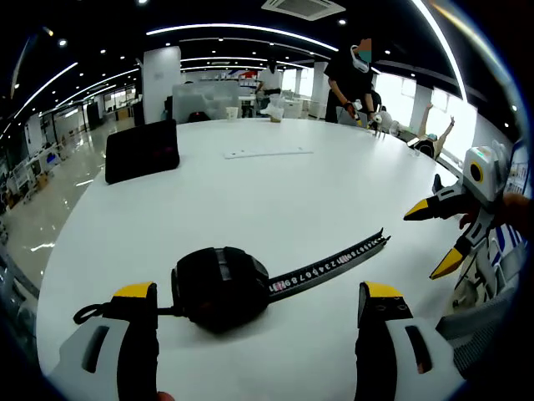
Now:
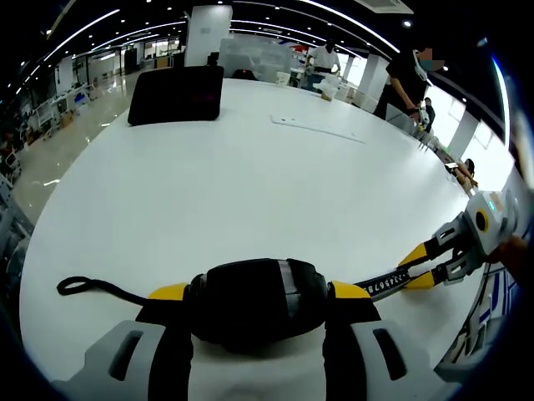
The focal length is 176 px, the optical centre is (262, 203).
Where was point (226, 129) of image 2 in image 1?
[188, 173]
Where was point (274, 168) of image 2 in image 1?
[228, 197]
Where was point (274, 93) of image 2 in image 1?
[225, 130]
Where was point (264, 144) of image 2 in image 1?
[219, 180]
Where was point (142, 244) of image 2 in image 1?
[138, 273]
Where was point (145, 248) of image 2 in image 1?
[141, 275]
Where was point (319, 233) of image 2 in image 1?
[271, 238]
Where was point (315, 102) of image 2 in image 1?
[264, 127]
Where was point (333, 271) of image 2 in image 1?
[288, 264]
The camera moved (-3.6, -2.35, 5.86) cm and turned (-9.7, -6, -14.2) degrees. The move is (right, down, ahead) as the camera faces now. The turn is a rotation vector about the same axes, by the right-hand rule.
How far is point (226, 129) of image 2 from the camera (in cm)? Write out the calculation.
Match in image 1: (188, 173)
Lens distortion: too large to triangulate
Estimated depth: about 33.2 cm
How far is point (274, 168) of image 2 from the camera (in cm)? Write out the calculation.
Match in image 1: (228, 197)
Lens distortion: small
With the camera's turn undone = (228, 197) rotated by (9.7, 6, 14.2) degrees = (252, 161)
Shift in x = 252 - 274 = -22 px
Pixels from centre = 252 - 262 = -10 px
Depth = (focal length * move right - pixels from centre * move ahead) / shift = (176 * (-3.6) - (-10) * 5.86) / (-22) = (-633.6 - (-58.6)) / (-22) = -575 / (-22) = 26.1 cm
